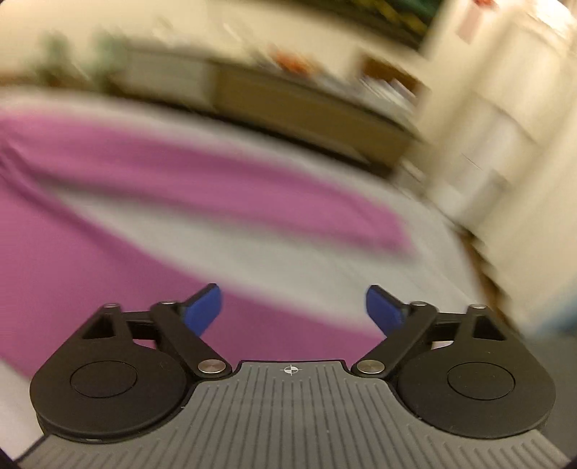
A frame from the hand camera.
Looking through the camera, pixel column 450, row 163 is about 55.8 in away.
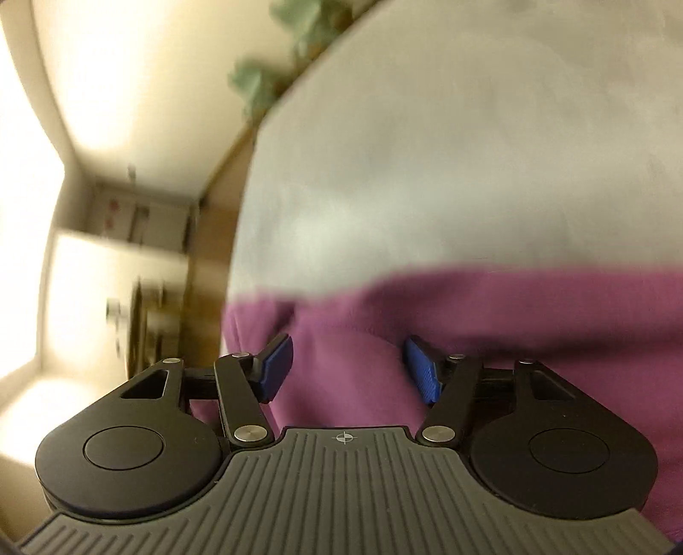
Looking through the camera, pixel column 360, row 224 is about 7.6 in away.
